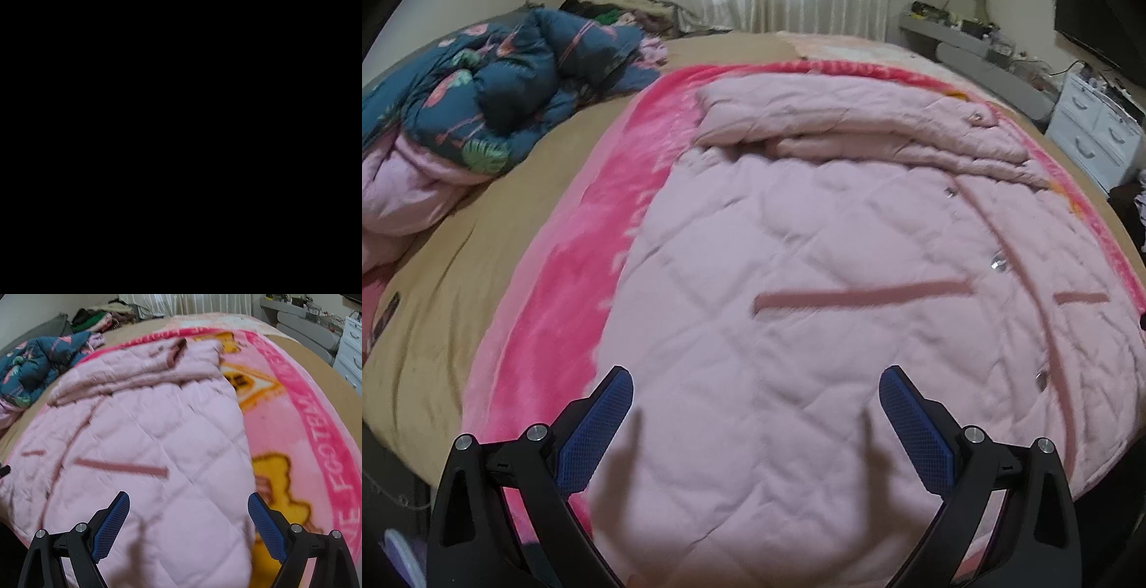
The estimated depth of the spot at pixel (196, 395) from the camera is 248 millimeters.
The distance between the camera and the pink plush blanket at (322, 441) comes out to 191 millimeters.
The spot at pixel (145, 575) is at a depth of 100 millimeters.
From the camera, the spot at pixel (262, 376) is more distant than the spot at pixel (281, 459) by 134 millimeters.
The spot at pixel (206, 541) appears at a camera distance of 115 millimeters.
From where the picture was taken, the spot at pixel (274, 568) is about 106 millimeters away.
